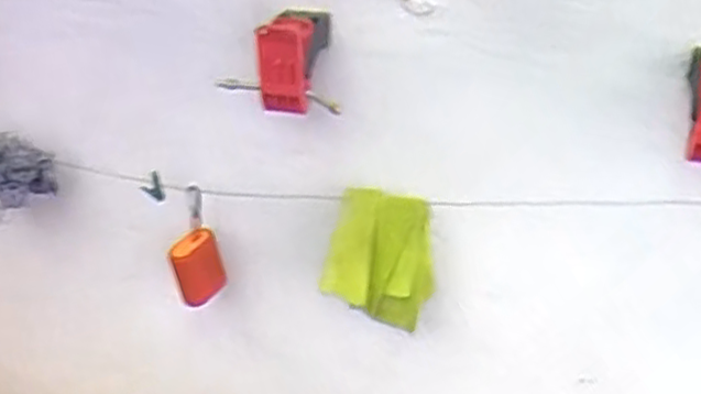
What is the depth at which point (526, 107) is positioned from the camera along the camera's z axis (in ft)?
4.279

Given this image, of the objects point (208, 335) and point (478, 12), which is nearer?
point (478, 12)

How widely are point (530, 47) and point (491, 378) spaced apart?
57.7cm

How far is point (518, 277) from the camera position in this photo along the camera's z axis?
1.268m

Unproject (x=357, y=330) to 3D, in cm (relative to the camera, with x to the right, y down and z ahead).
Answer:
(1.2, 23.6, 137.3)

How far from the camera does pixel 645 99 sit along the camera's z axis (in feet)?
4.054

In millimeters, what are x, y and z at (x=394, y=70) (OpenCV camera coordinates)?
(73, -208, 1276)

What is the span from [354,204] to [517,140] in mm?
337

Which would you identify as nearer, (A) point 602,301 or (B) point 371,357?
(A) point 602,301

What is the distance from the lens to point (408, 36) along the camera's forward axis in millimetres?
1248

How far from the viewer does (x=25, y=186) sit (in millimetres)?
1287

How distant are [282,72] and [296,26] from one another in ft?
0.239

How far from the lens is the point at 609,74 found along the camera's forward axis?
125.8 centimetres

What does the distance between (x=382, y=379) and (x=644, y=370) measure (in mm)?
453

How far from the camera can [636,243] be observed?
3.947ft

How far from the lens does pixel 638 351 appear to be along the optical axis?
1296 mm

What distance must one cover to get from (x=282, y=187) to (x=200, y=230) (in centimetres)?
15.4

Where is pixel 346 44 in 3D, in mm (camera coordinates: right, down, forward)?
(-7, -246, 1247)

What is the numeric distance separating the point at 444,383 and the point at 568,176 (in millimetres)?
430

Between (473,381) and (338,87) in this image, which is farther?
(473,381)

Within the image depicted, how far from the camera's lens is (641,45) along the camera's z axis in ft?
3.988
